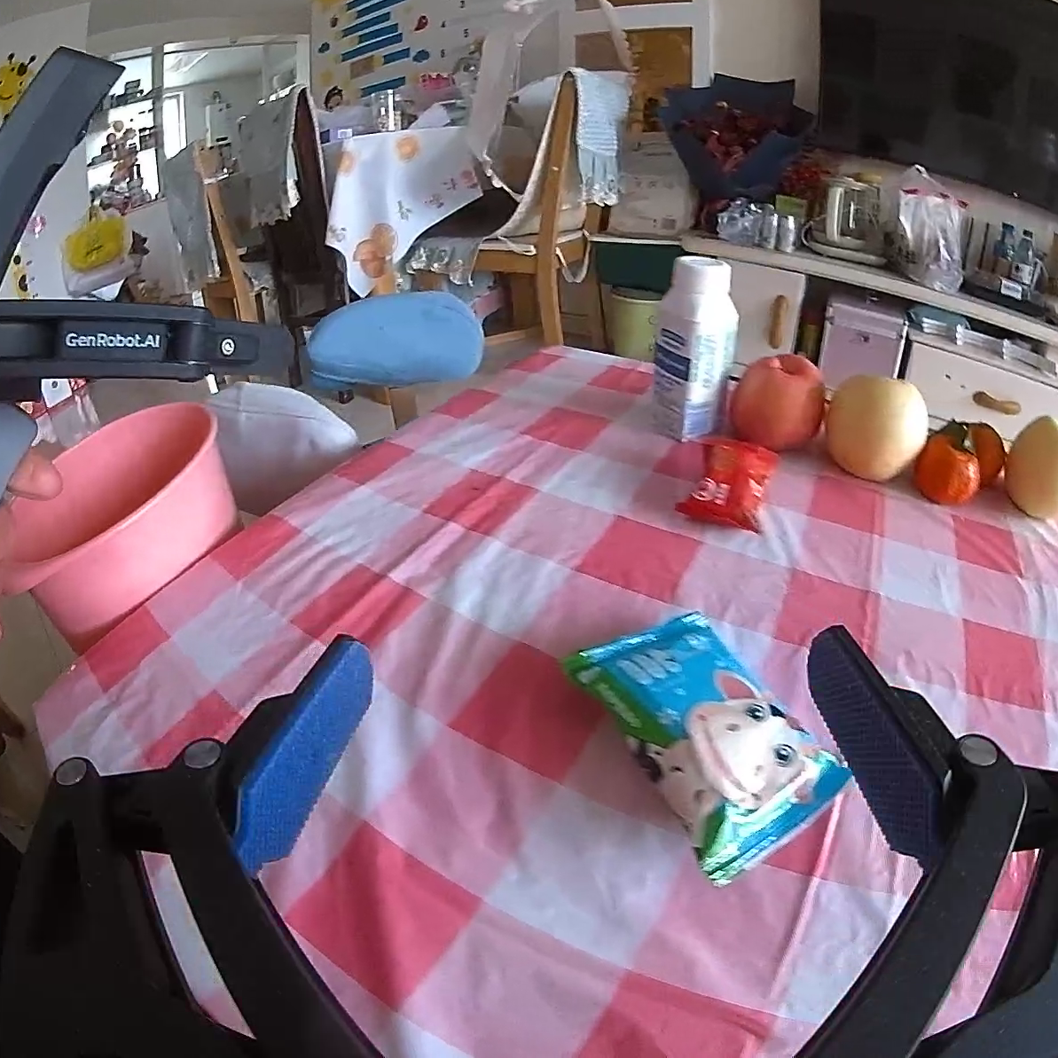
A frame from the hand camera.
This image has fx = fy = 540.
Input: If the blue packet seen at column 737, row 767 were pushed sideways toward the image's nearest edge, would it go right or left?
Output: Right
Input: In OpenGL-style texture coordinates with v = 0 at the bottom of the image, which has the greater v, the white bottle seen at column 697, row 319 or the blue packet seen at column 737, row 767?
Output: The white bottle
